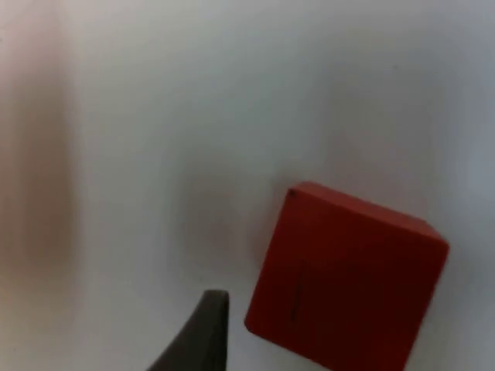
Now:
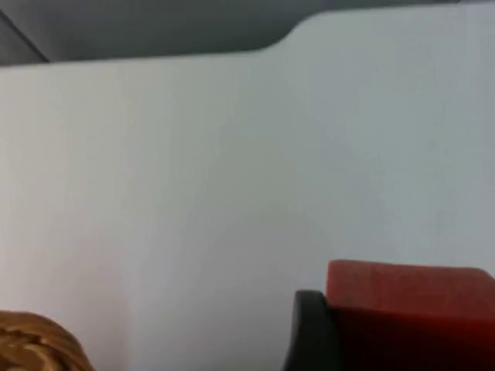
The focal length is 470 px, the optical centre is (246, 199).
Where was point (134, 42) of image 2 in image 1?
out of view
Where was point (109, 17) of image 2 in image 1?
out of view
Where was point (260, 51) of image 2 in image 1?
out of view
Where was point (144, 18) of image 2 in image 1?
out of view
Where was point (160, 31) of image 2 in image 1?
out of view
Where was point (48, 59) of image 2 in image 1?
out of view
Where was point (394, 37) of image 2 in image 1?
out of view
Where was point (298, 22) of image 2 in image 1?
out of view
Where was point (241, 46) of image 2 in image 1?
out of view
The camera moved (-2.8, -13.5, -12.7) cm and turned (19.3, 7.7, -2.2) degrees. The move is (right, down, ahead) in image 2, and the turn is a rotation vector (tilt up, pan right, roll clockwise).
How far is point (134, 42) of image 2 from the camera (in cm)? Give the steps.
In image 1: out of view, so can't triangulate
Depth by eye ~ 46.6 cm
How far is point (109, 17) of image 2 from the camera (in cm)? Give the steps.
In image 1: out of view, so can't triangulate
Depth by eye ~ 44.6 cm
